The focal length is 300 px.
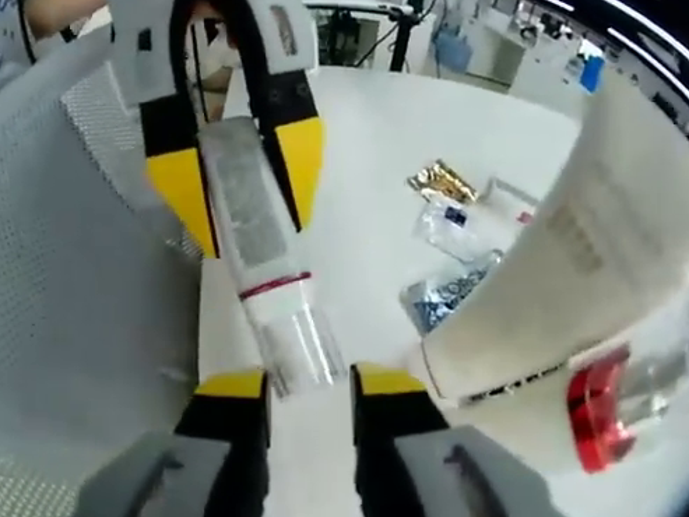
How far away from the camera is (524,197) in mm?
263

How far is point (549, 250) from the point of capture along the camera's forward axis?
0.075 metres

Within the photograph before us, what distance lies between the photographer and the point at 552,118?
22.41 inches

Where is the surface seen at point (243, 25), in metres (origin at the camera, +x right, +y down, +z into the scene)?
(-0.040, -0.099, 0.090)

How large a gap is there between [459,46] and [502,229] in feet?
10.827

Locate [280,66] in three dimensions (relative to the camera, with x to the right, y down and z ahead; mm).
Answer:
(-24, -77, 98)

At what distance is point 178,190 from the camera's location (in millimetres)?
93

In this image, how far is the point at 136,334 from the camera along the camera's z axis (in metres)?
0.172

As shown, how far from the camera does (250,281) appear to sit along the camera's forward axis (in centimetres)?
9.4

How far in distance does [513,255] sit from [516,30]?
3930 millimetres

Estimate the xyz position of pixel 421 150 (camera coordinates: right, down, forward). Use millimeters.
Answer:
(94, -126, 325)

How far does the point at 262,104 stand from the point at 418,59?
2046 millimetres

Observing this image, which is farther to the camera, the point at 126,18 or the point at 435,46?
the point at 435,46

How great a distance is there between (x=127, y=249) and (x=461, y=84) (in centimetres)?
65.4

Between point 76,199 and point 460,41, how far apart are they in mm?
3523

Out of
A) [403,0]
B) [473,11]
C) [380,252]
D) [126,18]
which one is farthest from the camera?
[473,11]

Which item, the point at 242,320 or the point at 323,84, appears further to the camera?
the point at 323,84

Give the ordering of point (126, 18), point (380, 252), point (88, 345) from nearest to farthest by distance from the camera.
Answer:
point (126, 18) < point (88, 345) < point (380, 252)

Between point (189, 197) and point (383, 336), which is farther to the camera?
point (383, 336)

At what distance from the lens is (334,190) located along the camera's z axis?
0.855ft

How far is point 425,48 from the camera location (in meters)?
1.550

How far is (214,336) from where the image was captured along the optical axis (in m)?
0.171

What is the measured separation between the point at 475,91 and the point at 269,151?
1.945 ft
